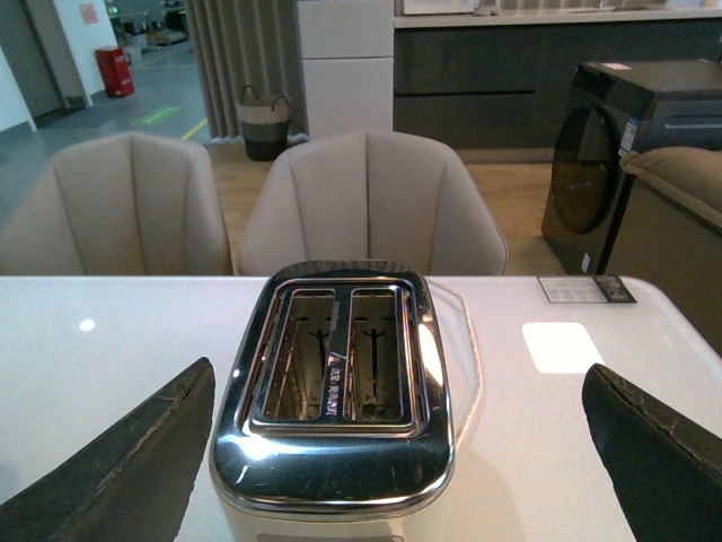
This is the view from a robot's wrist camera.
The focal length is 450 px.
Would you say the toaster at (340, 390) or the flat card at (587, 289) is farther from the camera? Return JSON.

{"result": "flat card"}

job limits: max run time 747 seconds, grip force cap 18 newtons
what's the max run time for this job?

747 seconds

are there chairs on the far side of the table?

yes, there are chairs with padded backs behind the table.

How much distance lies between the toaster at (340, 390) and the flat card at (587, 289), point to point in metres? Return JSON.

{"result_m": 0.564}

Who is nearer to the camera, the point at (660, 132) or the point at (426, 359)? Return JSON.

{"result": "point at (426, 359)"}

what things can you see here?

toaster, white table, beige chairs, basket, curtain, cabinets, dark front-loading machine, red bin-like object, gripper fingers

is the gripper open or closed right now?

the gripper is open, with its two dark fingers wide apart.

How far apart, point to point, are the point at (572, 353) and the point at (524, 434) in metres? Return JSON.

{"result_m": 0.165}

